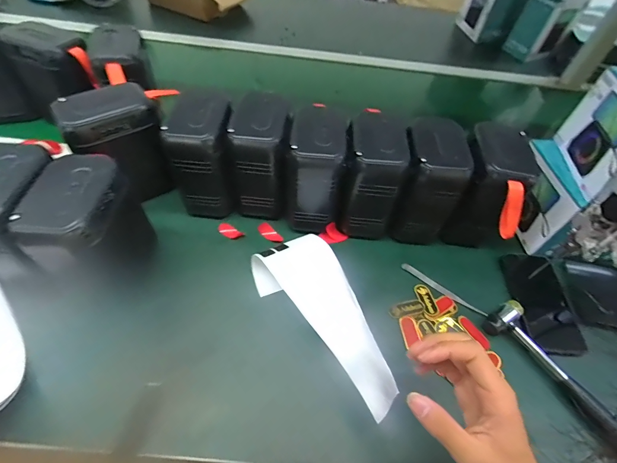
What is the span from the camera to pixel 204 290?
489 millimetres

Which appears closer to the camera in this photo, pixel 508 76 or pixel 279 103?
pixel 279 103

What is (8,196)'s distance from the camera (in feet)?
1.112

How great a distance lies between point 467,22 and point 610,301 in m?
0.896

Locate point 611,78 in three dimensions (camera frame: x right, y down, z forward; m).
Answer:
(0.388, -0.195, 0.428)

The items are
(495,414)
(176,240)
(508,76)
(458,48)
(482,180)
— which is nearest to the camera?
(495,414)

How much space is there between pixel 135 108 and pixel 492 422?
0.517 metres

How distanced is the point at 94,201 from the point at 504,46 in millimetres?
1128

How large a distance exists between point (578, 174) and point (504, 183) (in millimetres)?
132

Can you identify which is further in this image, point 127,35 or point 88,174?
point 127,35

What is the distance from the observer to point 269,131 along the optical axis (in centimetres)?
42.3

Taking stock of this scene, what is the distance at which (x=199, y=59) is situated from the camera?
0.884 m

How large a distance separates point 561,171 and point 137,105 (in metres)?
0.588

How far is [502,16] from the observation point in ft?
3.195

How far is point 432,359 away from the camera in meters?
0.287

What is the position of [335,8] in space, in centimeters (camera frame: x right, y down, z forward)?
(10.4, -85.9, 129.0)

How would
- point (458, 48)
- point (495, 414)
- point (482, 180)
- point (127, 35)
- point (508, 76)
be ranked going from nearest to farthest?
point (495, 414), point (482, 180), point (127, 35), point (508, 76), point (458, 48)

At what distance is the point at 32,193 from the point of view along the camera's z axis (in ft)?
1.092

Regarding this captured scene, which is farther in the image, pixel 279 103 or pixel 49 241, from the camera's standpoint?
pixel 279 103

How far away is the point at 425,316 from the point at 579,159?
297 mm

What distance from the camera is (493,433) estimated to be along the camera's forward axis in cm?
26.7

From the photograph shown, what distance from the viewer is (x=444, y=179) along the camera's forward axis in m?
0.420

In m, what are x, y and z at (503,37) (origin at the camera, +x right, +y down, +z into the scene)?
(0.557, -0.555, 0.957)
